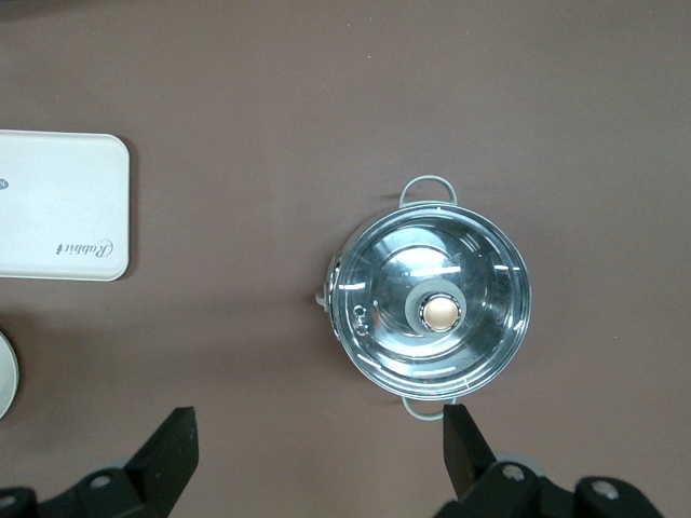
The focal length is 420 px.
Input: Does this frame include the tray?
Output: yes
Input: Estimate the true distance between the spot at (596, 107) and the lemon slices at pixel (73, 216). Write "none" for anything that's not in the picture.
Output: none
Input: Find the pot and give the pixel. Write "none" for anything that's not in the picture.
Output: (430, 314)
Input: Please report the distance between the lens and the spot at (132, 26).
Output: 61.4 cm
